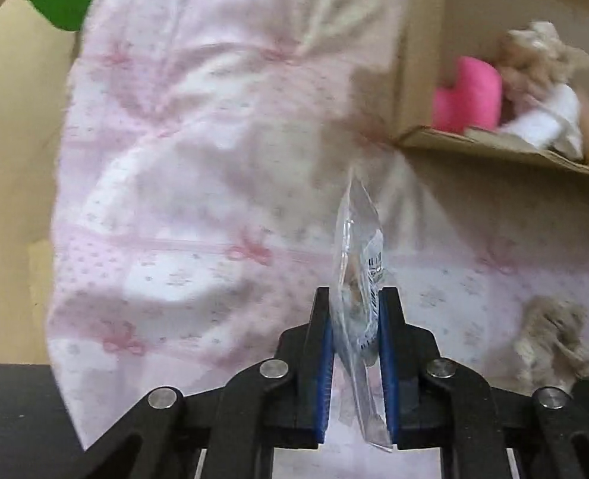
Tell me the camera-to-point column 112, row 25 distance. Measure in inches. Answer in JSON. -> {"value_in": 8.1}
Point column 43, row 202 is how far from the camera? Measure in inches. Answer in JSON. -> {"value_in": 32.5}
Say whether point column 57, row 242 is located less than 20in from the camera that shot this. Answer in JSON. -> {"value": true}
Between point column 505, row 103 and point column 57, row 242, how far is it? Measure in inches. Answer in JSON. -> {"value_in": 11.5}
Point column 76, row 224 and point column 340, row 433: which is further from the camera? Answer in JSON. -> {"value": "point column 76, row 224"}
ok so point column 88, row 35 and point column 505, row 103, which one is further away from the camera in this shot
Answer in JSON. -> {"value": "point column 88, row 35"}
